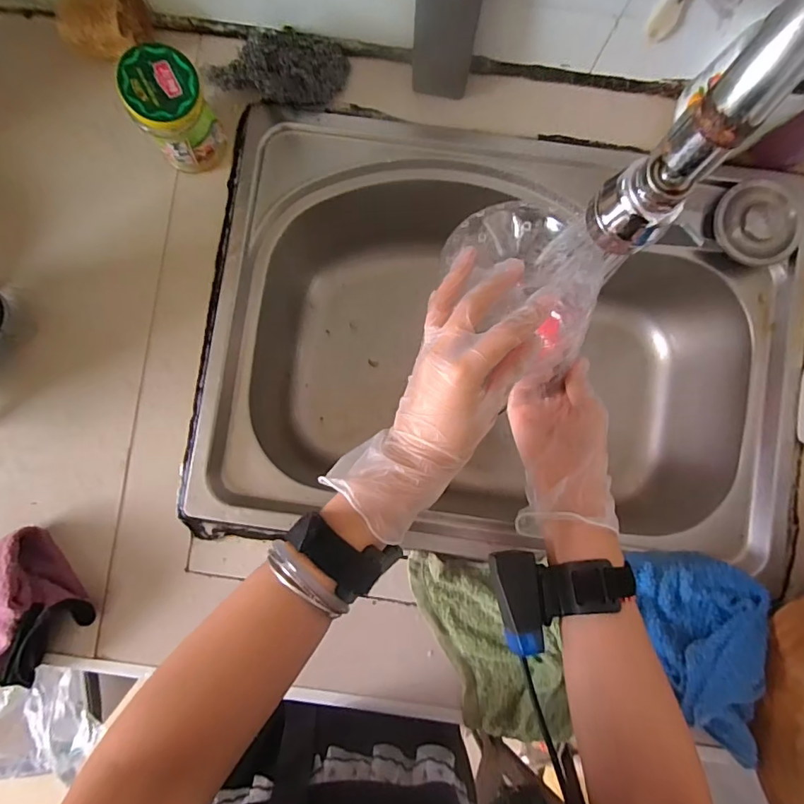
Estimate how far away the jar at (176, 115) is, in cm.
44.8
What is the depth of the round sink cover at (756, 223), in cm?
48.0
